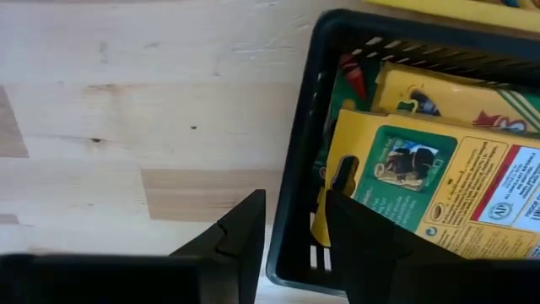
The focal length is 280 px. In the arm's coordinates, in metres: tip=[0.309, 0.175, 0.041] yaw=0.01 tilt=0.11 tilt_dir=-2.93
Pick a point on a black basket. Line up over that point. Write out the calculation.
Black basket: at (495, 58)
Where the gripper would land: (298, 199)
Offset right in the image ≈ 0.062 m
Offset up in the image ≈ 0.053 m
Image right, in the arm's axes = (cos(yaw), sin(yaw)) = (cos(0.01), sin(0.01)) = (1.000, 0.010)
Image up, in the arm's axes = (-sin(yaw), cos(yaw)) = (-0.010, 1.000)
Move = offset right * image right + offset up * image up = 0.062 * (1.000, 0.010) + 0.053 * (-0.010, 1.000) = (0.061, 0.054) m
New position = tip + move = (0.309, 0.175) + (0.061, 0.054) = (0.370, 0.229) m
Distance to move = sqrt(0.061^2 + 0.054^2) = 0.081 m
Lined up before moving (within 0.02 m)? 0.081 >= 0.02, so no
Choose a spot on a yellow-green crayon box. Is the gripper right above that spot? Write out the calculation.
Yellow-green crayon box: at (447, 176)
Where the gripper would land: (298, 199)
Offset right in the image ≈ 0.062 m
Offset up in the image ≈ 0.005 m
Image right, in the arm's axes = (cos(yaw), sin(yaw)) = (cos(0.01), sin(0.01)) = (1.000, 0.010)
Image up, in the arm's axes = (-sin(yaw), cos(yaw)) = (-0.010, 1.000)
Move = offset right * image right + offset up * image up = 0.062 * (1.000, 0.010) + 0.005 * (-0.010, 1.000) = (0.062, 0.006) m
New position = tip + move = (0.309, 0.175) + (0.062, 0.006) = (0.371, 0.181) m
Distance to move = sqrt(0.062^2 + 0.006^2) = 0.062 m
Lined up (within 0.02 m)? 0.062 >= 0.02, so no
